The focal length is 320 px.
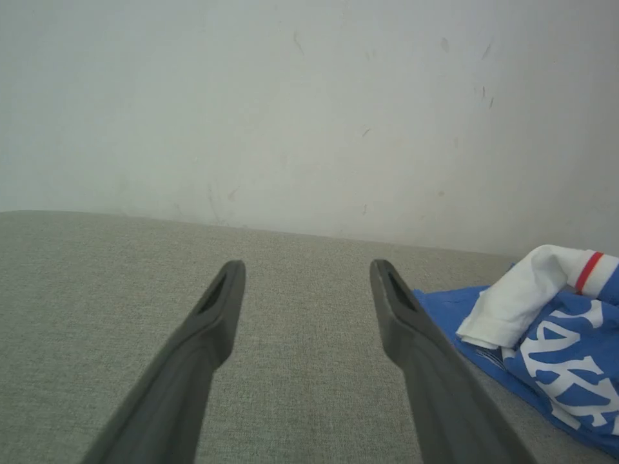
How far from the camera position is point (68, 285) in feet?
0.908

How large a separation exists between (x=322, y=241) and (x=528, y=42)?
40.6 centimetres

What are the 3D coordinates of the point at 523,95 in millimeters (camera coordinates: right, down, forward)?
(323, -206, 461)

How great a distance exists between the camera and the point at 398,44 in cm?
42.8

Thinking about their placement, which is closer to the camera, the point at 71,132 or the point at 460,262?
the point at 460,262

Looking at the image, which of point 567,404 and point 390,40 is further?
point 390,40

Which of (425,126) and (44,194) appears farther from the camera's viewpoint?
(44,194)

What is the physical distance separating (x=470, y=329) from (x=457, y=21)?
1.336 feet

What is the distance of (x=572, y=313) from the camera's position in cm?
19.9

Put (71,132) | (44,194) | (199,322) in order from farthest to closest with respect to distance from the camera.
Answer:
(44,194) > (71,132) > (199,322)

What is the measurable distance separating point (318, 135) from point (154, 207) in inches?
11.83

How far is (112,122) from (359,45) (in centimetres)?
37.5

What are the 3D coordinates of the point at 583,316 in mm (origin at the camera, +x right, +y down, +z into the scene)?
(171, 53, 191)

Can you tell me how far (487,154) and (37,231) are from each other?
621mm

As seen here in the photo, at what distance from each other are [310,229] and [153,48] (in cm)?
35.5

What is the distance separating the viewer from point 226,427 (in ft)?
0.611

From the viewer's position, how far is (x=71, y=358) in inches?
8.41

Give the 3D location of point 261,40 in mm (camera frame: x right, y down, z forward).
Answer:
(-65, -258, 426)

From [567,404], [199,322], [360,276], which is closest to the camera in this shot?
[199,322]

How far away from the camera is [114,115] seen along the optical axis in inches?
18.55

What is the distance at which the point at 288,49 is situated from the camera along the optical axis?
43.1 cm

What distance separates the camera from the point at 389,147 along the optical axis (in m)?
0.500

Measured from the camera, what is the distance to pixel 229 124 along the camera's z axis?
1.578ft
